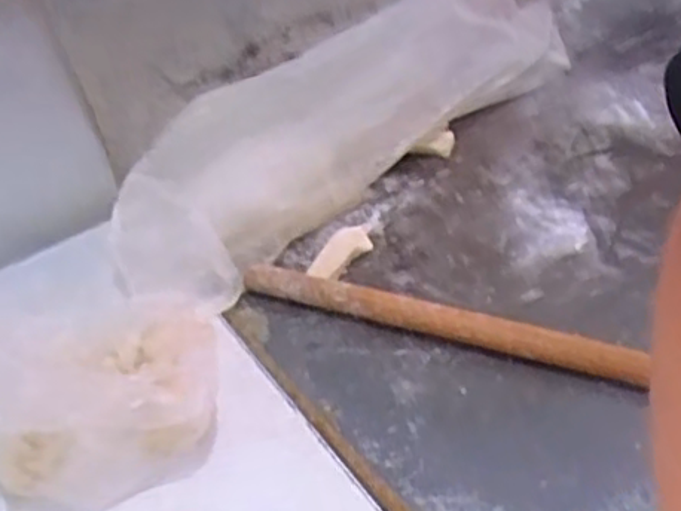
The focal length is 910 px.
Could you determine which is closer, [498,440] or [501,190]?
[498,440]

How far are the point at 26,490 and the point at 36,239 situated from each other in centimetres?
42.2

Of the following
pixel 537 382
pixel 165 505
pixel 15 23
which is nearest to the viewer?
pixel 165 505

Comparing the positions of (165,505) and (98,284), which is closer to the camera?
(165,505)

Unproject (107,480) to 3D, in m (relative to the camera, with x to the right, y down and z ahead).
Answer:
(-0.177, 0.172, 0.711)

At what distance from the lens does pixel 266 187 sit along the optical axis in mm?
948

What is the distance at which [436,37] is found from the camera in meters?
1.057

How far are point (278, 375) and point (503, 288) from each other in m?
0.234

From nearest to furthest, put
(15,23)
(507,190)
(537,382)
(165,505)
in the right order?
(165,505)
(537,382)
(15,23)
(507,190)

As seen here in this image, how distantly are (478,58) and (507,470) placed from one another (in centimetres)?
57.0

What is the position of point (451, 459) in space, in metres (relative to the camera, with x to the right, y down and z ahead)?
(0.088, 0.161, 0.720)

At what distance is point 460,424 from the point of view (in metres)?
0.749

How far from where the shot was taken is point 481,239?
0.951 meters

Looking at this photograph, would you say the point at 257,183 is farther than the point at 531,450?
Yes

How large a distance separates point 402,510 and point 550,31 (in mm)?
799

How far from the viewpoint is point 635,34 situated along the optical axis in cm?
132.4

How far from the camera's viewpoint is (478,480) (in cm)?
70.0

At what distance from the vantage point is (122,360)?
0.778 m

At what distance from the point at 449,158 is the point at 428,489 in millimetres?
471

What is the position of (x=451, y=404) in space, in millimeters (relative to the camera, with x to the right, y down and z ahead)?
(94, 126, 769)

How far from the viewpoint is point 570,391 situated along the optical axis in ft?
2.494

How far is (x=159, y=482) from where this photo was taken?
0.715m

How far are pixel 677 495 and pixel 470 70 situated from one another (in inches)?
29.70
